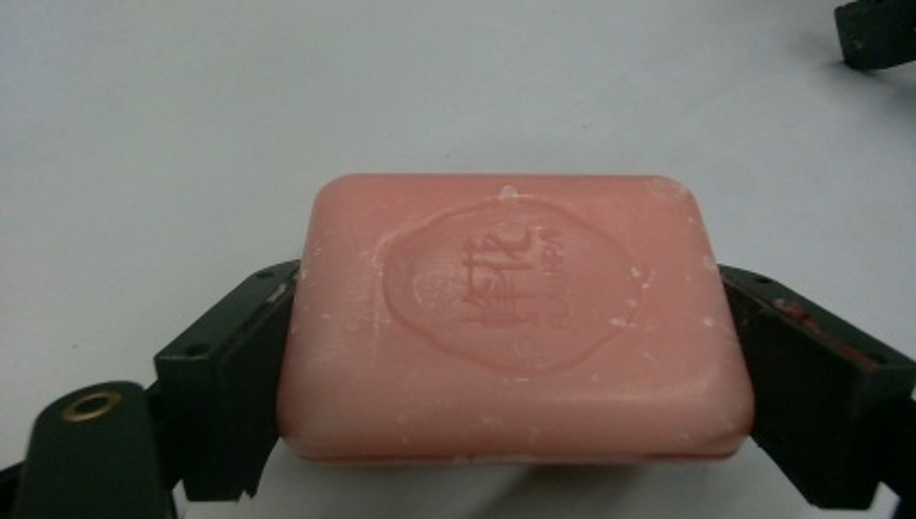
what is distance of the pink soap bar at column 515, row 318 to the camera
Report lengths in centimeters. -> about 7.4 centimeters
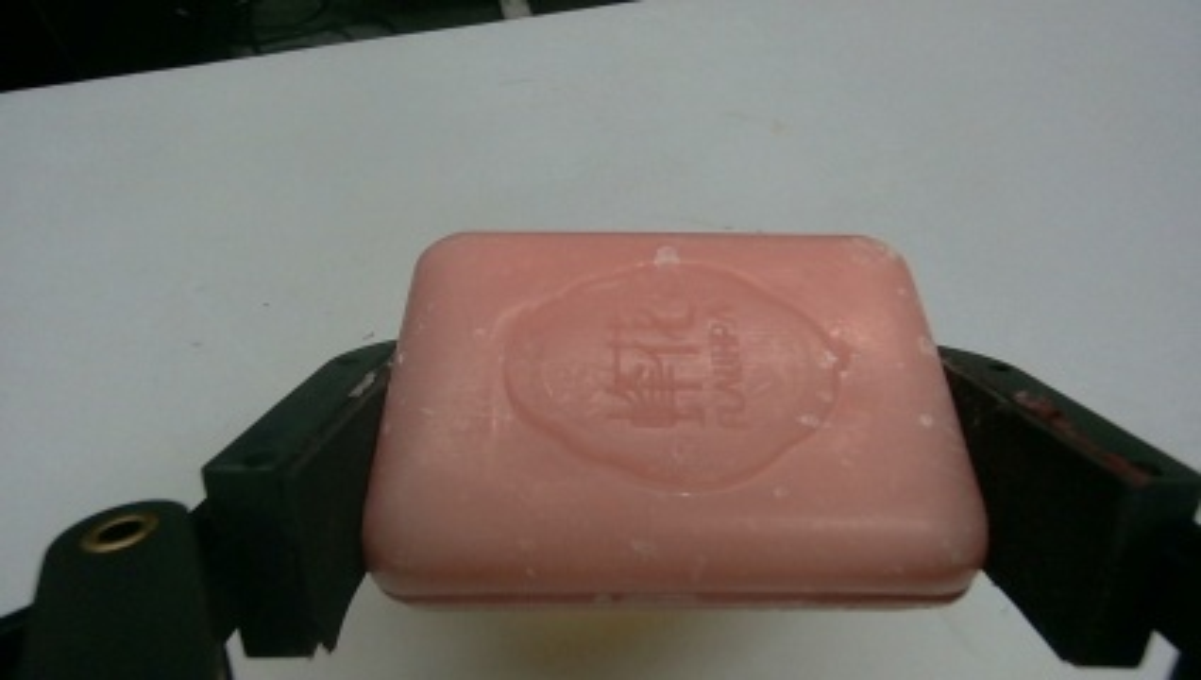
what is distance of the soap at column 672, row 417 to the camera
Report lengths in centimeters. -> about 7.6 centimeters
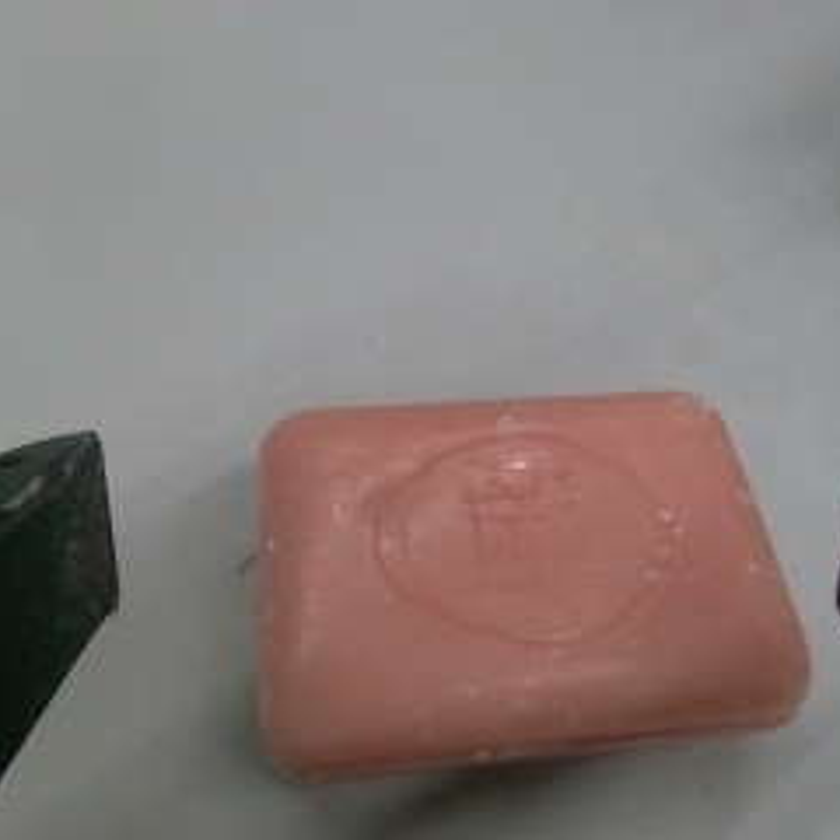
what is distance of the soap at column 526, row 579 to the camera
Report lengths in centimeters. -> about 10.3 centimeters
